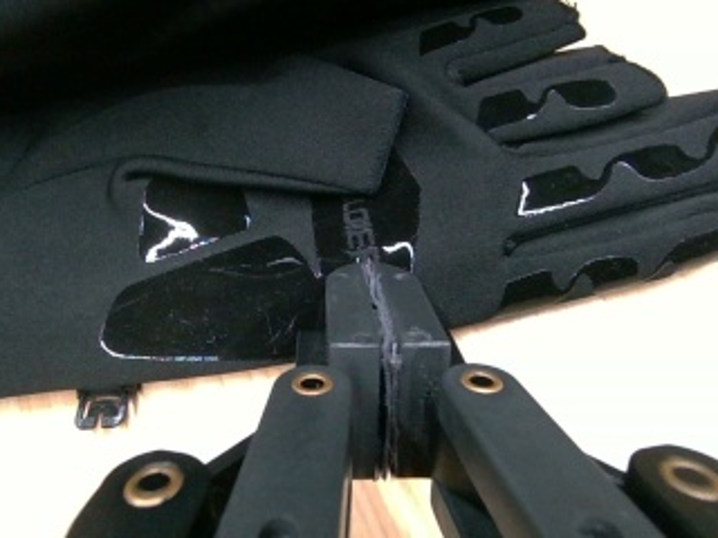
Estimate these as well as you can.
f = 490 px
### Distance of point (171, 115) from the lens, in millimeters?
About 132 millimeters from the camera.

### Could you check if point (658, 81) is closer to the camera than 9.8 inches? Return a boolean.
True

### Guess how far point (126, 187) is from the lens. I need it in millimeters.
Close to 120 millimeters.

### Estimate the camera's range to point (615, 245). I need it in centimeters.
Roughly 11.6 centimeters from the viewpoint.

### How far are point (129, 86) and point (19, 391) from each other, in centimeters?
Estimated: 8.9 centimeters.

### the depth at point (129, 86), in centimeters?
Estimated at 13.9 centimeters.

